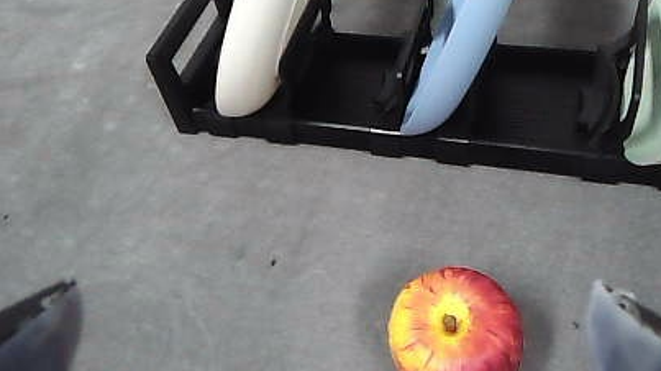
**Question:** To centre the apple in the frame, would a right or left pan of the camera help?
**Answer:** Right.

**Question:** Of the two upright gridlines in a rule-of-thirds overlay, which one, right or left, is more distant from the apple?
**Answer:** Left.

